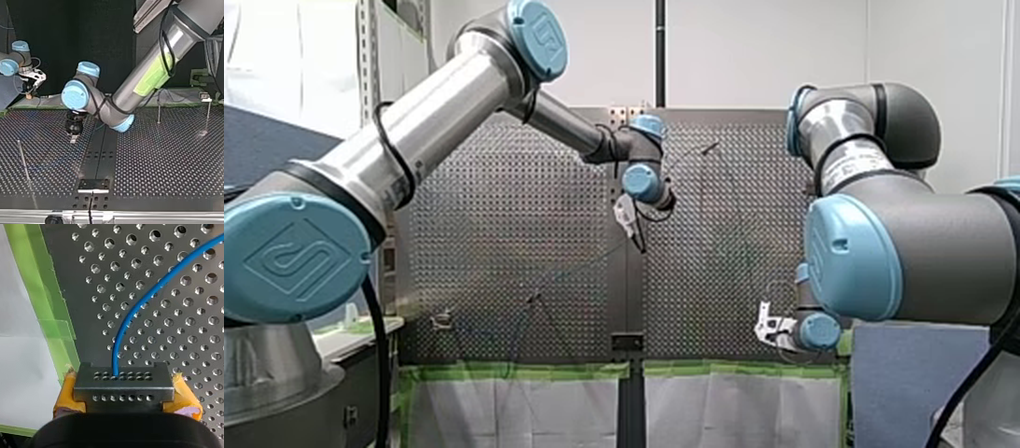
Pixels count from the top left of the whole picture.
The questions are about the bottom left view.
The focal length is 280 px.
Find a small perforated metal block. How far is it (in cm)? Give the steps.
Position in the image: (124, 381)
Opposite edges: (74, 388), (173, 387)
Size in pixels = √((173 − 74)² + (388 − 387)²) = 99 px
True size ≈ 4.0 cm
Distance from the camera = focal length × true size / size in pixels = 280 × 4.0 / 99 = 11.3 cm
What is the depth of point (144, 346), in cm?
29.9
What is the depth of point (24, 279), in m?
0.295
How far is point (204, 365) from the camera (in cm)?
28.7
